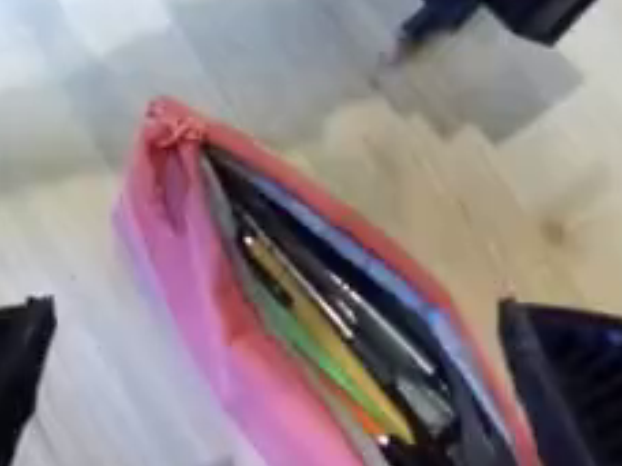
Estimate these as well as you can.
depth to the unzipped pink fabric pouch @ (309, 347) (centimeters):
43.0
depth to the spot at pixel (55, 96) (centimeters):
50.3
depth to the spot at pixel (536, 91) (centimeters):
50.1
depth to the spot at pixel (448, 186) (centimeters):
48.9
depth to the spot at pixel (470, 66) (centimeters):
50.4
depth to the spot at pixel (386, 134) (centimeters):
49.6
